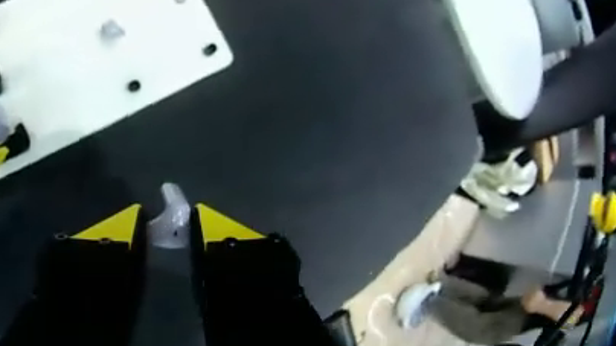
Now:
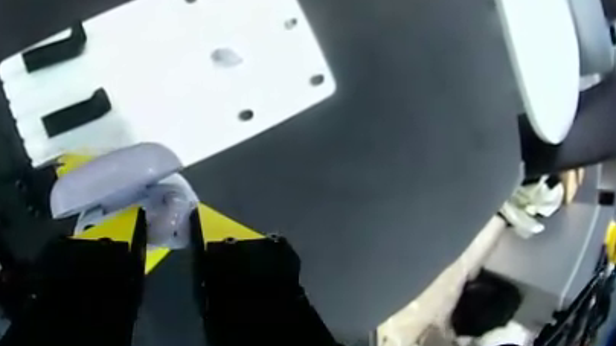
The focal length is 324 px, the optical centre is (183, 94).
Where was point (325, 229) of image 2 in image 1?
[233, 208]
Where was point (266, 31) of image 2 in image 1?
[154, 5]
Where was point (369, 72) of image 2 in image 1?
[273, 43]
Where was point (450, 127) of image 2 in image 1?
[379, 100]
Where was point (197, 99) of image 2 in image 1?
[85, 72]
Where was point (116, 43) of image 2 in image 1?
[15, 25]
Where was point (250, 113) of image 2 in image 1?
[137, 84]
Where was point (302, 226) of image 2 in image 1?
[205, 204]
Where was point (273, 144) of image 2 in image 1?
[164, 115]
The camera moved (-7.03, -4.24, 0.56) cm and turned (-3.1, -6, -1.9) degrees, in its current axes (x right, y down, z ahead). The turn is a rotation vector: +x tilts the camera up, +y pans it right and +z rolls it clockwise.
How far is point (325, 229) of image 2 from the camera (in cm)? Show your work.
Match in image 1: (233, 208)
Lens distortion: too large to triangulate
Estimated depth ≈ 28.6 cm
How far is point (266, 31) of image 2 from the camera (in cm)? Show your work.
Match in image 1: (154, 5)
Lens distortion: small
Without the rotation = (154, 5) rotated by (3.1, 6, 1.9) degrees = (191, -14)
Shift in x = 191 − 266 = -75 px
Pixels from centre = 191 − 183 = 8 px
Depth = (focal length × move right − pixels from centre × move ahead) ÷ shift = (324 × (-7.03) − 8 × 0.56) ÷ (-75) = (-2277.72 − 4.48) ÷ (-75) = -2282.2 ÷ (-75) = 30.4 cm
